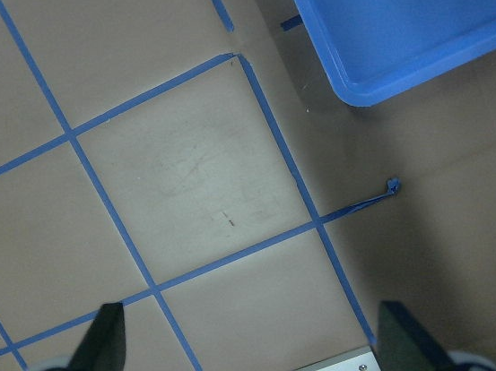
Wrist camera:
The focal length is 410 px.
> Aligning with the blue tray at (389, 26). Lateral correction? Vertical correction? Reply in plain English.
Roughly 0.182 meters to the right and 0.175 meters up.
